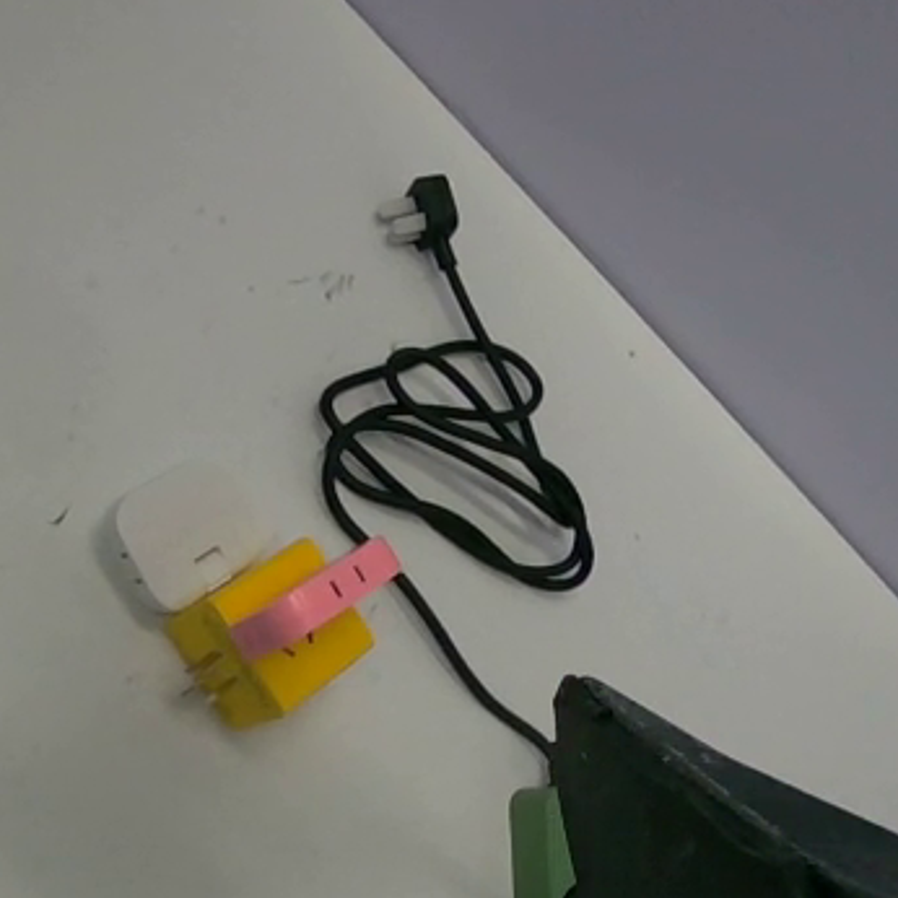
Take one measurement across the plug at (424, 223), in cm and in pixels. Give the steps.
Real size ≈ 4.1 cm
Opposite edges: (387, 233), (458, 215)
Apparent size = √((458 - 387)² + (233 - 215)²) = 73 px
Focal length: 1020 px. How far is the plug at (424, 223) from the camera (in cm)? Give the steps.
Depth = focal length × real size / apparent size = 1020 × 4.1 / 73 = 57.3 cm
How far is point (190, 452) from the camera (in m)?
0.500
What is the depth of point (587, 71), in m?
0.580
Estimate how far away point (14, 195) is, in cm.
49.0
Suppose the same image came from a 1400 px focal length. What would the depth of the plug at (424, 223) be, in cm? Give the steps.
Depth = focal length × real size / apparent size = 1400 × 4.1 / 73 = 78.6 cm
